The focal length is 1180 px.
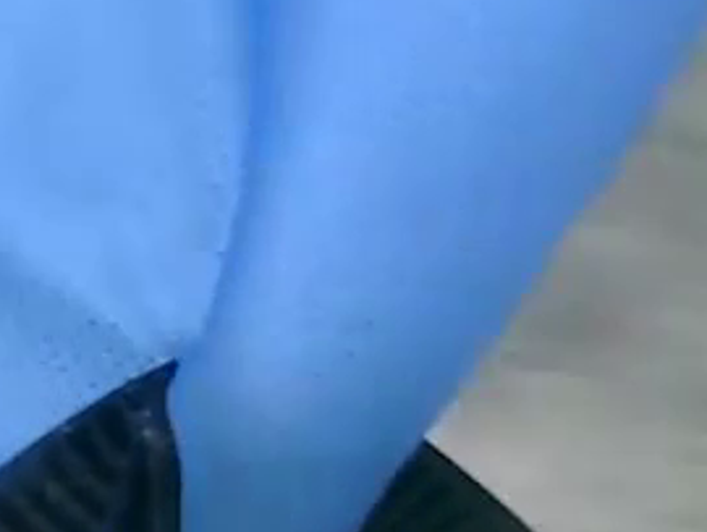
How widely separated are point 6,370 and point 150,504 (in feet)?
0.150

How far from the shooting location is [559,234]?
0.145m

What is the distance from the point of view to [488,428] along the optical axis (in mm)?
167

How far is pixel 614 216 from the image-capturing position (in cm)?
14.9

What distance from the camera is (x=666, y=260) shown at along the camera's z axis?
152 mm

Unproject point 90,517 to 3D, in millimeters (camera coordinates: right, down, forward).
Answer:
(-23, 22, 105)

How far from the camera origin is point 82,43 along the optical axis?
133 millimetres

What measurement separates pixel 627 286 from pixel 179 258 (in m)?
0.058

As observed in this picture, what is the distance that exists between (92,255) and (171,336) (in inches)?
0.56

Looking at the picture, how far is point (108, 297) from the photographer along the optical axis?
5.75 inches

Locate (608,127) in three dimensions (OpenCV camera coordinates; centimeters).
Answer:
(2.9, -1.6, 13.3)

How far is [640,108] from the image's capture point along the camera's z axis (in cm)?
13.6

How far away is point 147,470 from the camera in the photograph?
0.115m

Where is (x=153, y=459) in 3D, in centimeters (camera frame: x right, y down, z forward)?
(-2.0, 1.9, 11.6)

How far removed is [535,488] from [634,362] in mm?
25

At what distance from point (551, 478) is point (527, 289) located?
33mm

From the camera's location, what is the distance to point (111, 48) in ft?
0.436
